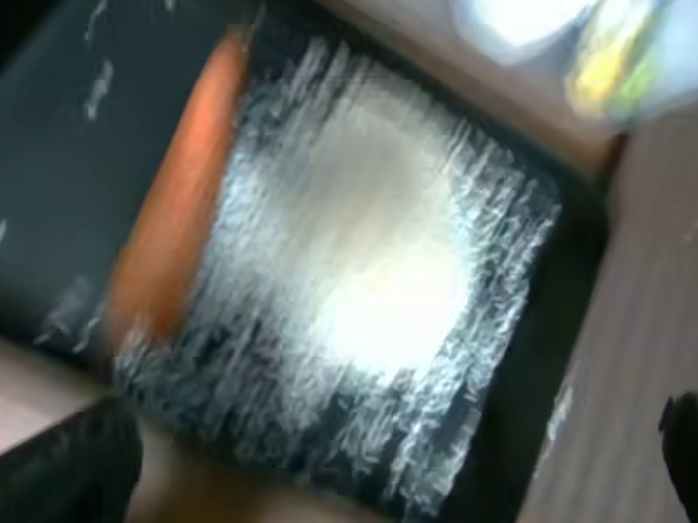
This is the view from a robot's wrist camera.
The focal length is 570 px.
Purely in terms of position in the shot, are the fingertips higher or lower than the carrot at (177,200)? The fingertips are lower in the shot.
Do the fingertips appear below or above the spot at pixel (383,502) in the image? In the image, the fingertips are above the spot at pixel (383,502).
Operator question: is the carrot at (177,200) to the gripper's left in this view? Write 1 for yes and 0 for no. 1
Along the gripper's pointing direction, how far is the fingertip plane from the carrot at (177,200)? 12.6 cm in the pointing direction.
